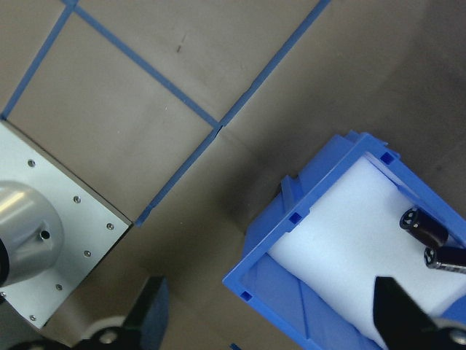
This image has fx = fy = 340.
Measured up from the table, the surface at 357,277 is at 0.028 m.
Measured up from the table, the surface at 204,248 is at 0.000 m.
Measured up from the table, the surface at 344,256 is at 0.028 m.
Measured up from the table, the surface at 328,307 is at 0.035 m.
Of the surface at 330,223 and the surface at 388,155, the surface at 330,223 is lower.
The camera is 0.441 m above the table.
